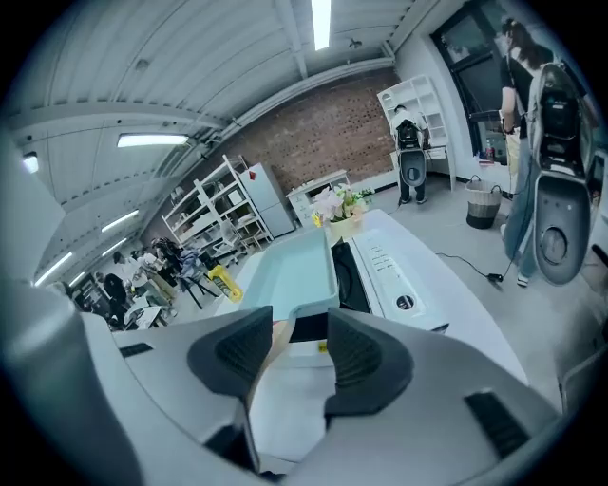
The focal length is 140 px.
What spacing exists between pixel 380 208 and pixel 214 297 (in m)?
3.269

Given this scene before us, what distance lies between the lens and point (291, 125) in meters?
2.530

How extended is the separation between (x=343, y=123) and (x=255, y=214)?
2.669 m

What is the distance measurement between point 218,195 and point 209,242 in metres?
1.508

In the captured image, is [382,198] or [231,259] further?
[231,259]

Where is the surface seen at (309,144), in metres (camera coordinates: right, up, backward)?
(0.157, 1.972, -2.696)

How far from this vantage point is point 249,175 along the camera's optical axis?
2.542m

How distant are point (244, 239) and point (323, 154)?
8.001 ft

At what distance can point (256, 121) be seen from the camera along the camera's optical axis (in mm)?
2533

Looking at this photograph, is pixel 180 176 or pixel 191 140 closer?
pixel 191 140

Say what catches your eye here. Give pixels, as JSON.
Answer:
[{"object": "handle", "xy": [278, 333]}, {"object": "pan", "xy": [290, 271]}]

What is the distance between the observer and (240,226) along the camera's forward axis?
309.8 cm

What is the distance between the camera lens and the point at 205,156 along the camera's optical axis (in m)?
2.868

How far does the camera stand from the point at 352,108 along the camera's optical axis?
2211mm

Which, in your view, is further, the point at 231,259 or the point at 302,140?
the point at 231,259

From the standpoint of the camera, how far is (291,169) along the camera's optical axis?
9.820 feet

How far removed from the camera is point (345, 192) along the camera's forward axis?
45.9cm

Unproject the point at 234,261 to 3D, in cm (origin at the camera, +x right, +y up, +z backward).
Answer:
(-159.7, -53.2, -321.0)
